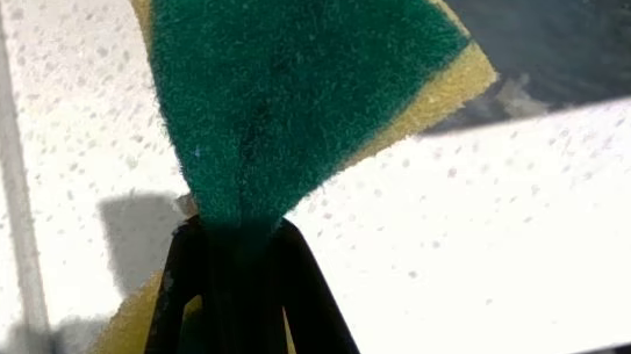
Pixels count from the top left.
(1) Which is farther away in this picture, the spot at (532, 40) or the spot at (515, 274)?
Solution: the spot at (532, 40)
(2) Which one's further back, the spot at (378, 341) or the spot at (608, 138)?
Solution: the spot at (608, 138)
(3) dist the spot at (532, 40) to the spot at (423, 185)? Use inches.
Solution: 13.3 inches
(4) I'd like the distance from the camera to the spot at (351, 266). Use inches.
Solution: 12.2 inches
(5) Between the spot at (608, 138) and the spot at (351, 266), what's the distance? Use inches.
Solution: 4.9 inches
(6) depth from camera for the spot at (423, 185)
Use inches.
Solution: 12.9 inches
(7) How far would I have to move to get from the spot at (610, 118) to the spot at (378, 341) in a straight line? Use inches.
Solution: 5.5 inches
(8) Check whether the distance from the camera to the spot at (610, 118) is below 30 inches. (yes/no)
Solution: yes
